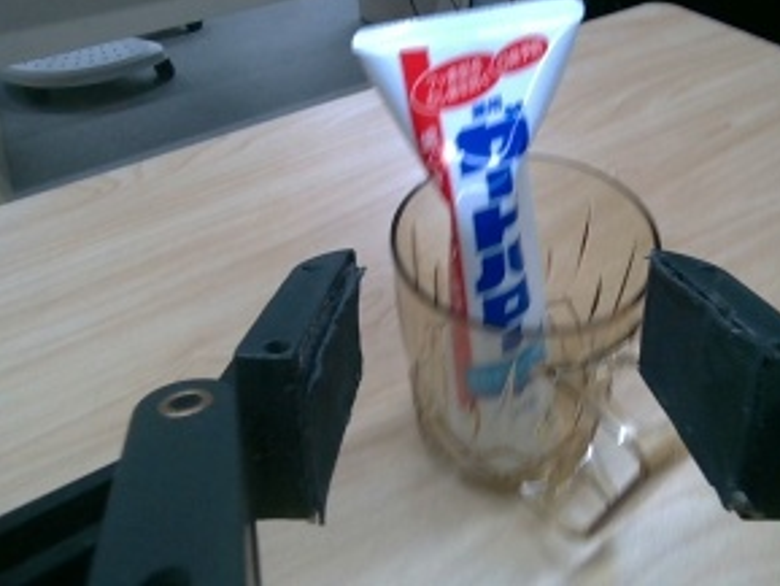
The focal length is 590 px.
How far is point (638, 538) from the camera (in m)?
0.20
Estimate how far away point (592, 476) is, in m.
0.22
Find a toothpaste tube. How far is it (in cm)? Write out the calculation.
Location: (462, 66)
Endpoints: (465, 12), (528, 374)
Size in the image = √((528 − 465)² + (374 − 12)²) = 367 px
Actual size ≈ 9.6 cm
Distance = focal length × actual size ÷ size in the image = 590 × 9.6 ÷ 367 = 15.4 cm
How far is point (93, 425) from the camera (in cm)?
24.0
